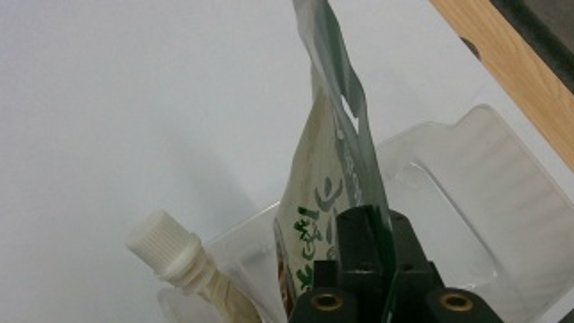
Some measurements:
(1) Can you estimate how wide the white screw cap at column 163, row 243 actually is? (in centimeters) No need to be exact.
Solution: Approximately 2 cm.
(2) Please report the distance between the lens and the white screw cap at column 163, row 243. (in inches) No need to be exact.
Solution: Approximately 5 in.
